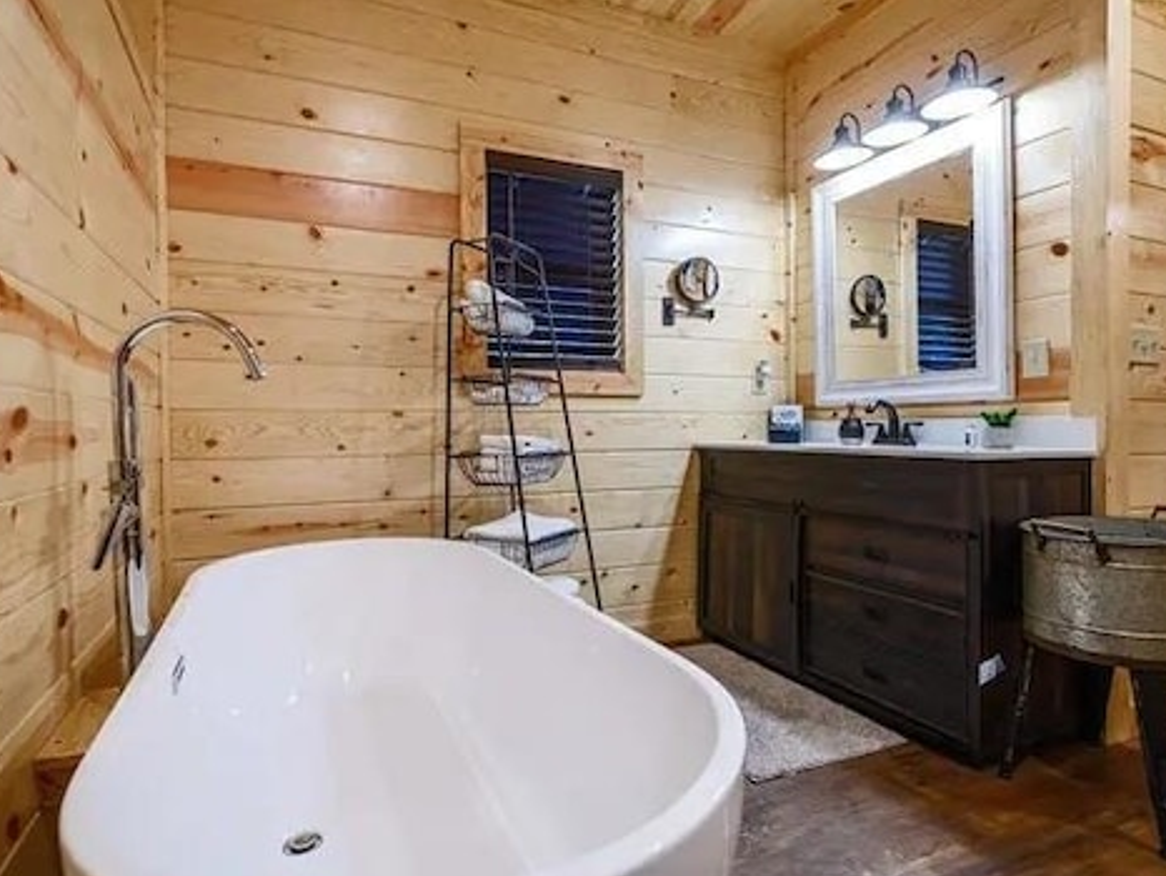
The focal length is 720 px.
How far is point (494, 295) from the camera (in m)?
2.420
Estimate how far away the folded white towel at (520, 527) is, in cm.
242.9
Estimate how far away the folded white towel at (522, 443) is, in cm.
248.2
